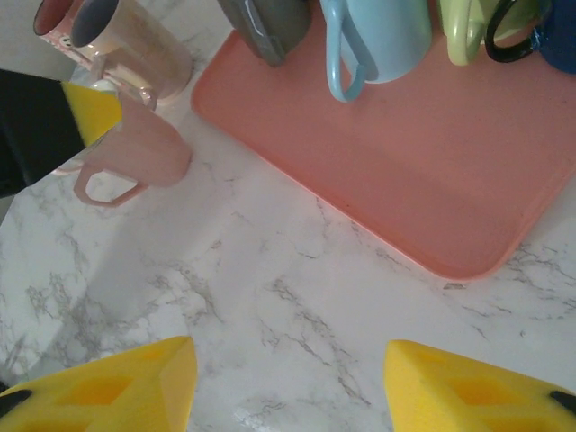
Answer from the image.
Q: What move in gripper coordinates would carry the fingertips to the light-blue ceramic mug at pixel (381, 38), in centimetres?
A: 7.1 to the right, 8.6 up, 24.5 forward
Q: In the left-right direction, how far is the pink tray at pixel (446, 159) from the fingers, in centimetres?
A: 12.3 to the right
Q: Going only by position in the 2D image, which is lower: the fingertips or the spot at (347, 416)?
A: the spot at (347, 416)
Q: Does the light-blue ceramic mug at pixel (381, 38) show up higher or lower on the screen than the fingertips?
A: higher
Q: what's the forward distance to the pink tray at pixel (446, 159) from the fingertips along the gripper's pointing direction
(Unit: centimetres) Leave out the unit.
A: 20.5
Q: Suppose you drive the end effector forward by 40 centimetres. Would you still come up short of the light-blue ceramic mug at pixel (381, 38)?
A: no
